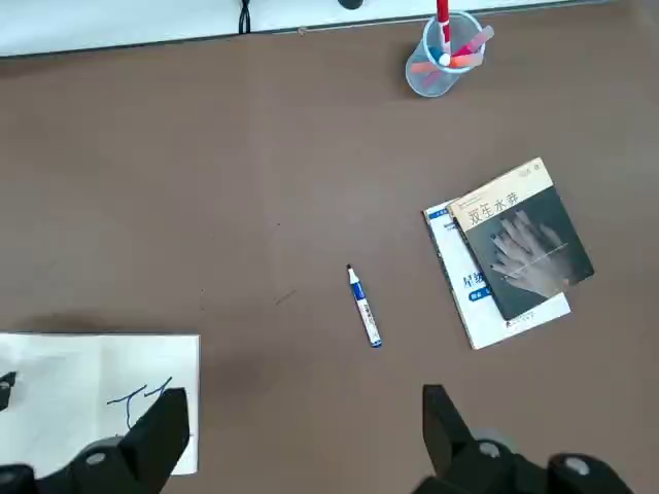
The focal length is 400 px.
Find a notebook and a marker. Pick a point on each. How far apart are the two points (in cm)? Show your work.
Notebook: at (94, 391), depth ≈ 59.4 cm
Marker: at (363, 307), depth ≈ 62.2 cm
Difference in the image plane ≈ 42.5 cm
Depth difference = 62.2 - 59.4 = 2.8 cm
Distance = √(difference in the image plane² + depth difference²) = √(42.5² + 2.8²) = 42.6 cm
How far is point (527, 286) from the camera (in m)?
0.625
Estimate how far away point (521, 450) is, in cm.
64.3
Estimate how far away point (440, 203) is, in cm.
64.5
